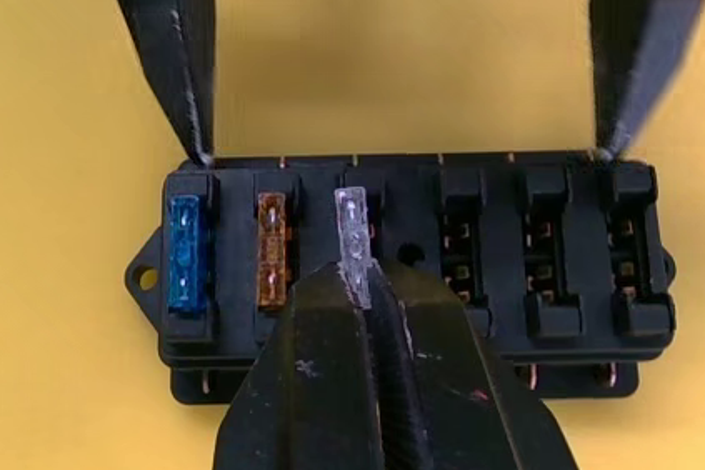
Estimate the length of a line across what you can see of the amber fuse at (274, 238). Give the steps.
Physical size ≈ 2.1 cm
Endpoints: (274, 192), (274, 310)
Size in the image = 310 - 192 = 118 px
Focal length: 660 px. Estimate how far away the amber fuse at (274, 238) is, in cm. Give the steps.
Depth = focal length · physical size / size in the image = 660 · 2.1 / 118 = 11.7 cm
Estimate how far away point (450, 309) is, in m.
0.08
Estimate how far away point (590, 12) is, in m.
0.12
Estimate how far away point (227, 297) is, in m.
0.12
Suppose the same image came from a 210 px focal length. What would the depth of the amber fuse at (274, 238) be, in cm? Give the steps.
Depth = focal length · physical size / size in the image = 210 · 2.1 / 118 = 3.7 cm
